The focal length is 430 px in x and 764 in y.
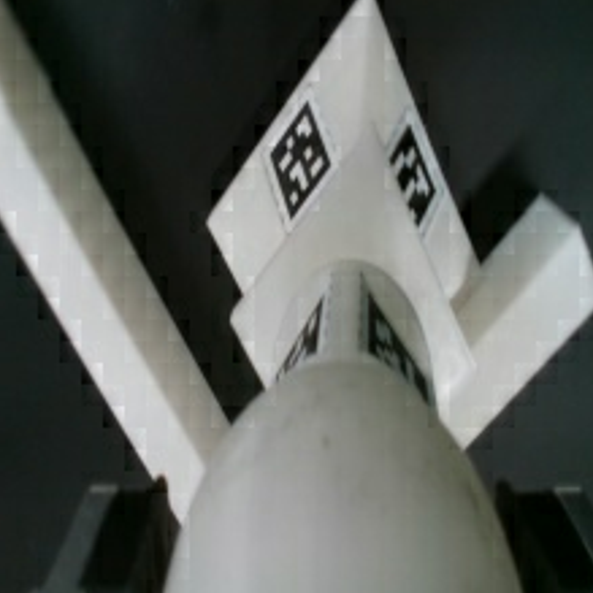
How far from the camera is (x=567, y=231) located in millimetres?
159

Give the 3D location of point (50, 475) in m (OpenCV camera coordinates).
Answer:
(-0.126, 0.052, 0.222)

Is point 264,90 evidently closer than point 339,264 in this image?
No

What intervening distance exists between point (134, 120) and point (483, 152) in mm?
149

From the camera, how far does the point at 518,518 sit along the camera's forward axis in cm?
8.8

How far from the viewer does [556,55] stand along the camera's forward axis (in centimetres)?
17.1

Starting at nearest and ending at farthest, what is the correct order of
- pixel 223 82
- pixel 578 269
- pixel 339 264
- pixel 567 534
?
pixel 567 534 < pixel 339 264 < pixel 578 269 < pixel 223 82

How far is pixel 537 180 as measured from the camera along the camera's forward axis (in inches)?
7.15

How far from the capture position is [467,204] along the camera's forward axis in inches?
7.29

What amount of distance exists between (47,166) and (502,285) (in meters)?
0.18

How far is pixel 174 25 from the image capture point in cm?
17.5

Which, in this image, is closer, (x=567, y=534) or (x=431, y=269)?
(x=567, y=534)

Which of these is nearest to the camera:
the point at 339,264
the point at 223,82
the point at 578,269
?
the point at 339,264

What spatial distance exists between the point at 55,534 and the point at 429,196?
0.21 meters

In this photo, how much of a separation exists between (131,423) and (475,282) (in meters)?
0.15

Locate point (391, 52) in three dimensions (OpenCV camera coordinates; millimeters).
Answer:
(36, -53, 163)

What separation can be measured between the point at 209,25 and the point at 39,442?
0.481 ft

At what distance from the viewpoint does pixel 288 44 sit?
175mm

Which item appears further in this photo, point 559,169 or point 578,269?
point 559,169

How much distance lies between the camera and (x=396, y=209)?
0.12 metres

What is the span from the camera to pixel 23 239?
16.3 cm

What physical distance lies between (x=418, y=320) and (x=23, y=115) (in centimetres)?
14.8

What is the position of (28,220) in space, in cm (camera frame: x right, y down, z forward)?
(-10.0, -1.6, 16.2)
